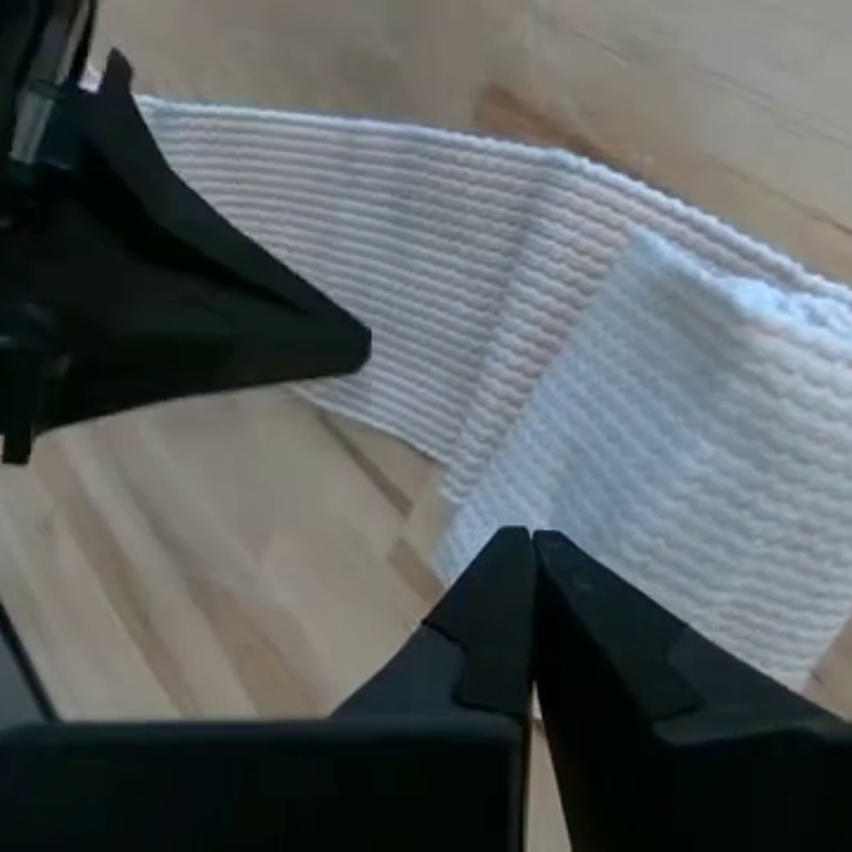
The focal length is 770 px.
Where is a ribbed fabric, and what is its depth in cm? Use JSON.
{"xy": [666, 401], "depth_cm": 12.6}
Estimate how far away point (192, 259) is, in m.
0.162
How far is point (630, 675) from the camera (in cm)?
6.5
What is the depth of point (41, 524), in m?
0.362
